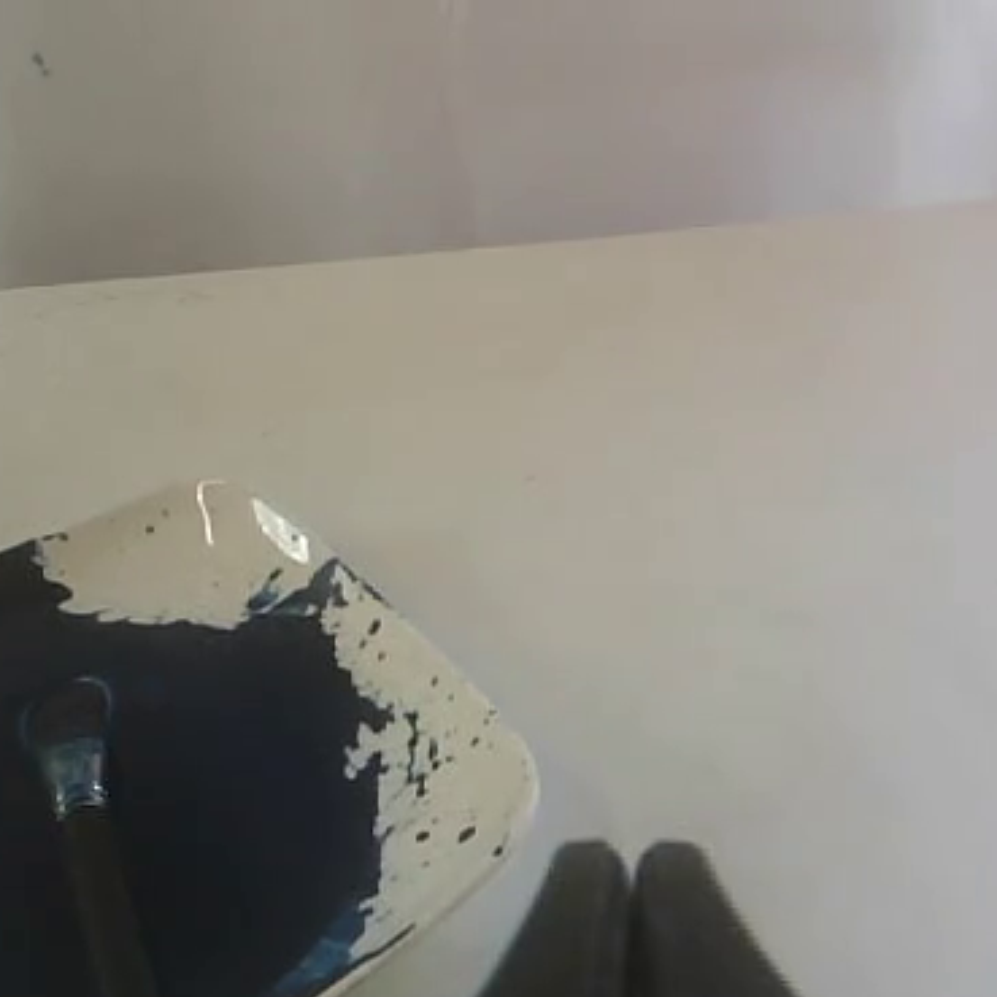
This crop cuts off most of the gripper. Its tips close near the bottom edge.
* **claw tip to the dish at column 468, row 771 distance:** 23 centimeters
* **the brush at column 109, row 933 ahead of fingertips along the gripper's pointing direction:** 18 centimeters
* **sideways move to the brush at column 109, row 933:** 12 centimeters left
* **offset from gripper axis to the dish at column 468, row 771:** 4 centimeters left / 9 centimeters down
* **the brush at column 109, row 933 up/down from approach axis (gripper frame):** 12 centimeters down
